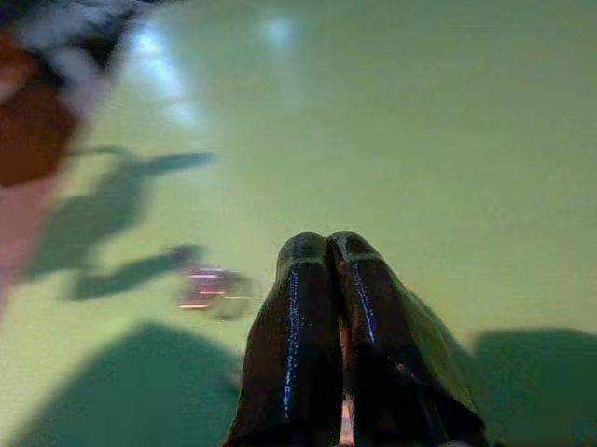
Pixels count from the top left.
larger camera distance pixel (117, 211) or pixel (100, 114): pixel (100, 114)
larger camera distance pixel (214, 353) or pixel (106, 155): pixel (106, 155)
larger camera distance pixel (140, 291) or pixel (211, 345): pixel (140, 291)
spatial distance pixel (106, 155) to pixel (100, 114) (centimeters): 8.0
